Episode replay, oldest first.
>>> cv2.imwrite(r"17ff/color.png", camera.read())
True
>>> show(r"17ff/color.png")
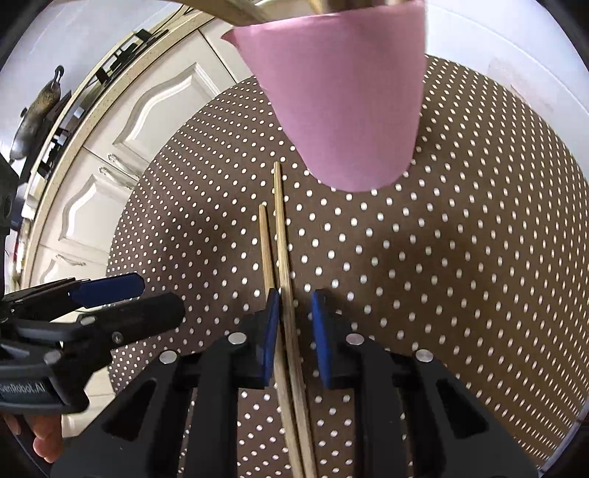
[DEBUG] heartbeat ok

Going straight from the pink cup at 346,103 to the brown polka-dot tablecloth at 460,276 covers 102 mm.
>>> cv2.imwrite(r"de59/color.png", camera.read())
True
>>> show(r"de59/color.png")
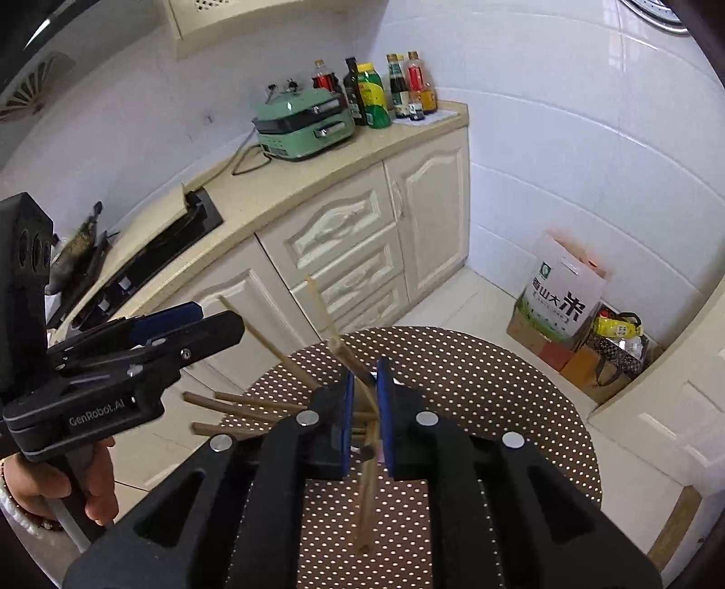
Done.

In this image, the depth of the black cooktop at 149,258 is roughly 600 mm.
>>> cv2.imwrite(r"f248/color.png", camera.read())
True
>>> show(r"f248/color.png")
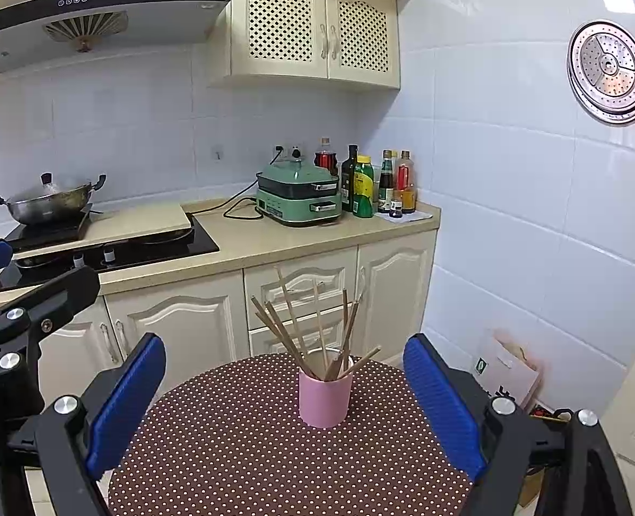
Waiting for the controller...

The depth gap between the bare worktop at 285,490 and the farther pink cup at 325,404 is 93 mm.
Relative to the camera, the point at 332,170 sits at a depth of 1390 mm.
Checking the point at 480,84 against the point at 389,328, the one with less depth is the point at 480,84.
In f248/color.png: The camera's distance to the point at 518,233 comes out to 967 mm.
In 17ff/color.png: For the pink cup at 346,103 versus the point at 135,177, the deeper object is the point at 135,177.
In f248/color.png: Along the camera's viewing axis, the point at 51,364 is 705 mm out.
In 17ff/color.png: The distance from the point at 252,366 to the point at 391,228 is 96 mm.
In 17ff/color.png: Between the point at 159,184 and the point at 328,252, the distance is 188 mm.
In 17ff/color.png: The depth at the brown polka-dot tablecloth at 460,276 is 97 mm.
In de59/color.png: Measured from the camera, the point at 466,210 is 1085 mm away.
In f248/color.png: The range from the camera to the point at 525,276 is 967 mm.
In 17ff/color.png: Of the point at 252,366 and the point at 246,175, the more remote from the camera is the point at 246,175.
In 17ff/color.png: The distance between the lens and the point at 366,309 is 106 mm.
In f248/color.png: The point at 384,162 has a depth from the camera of 1276 mm.
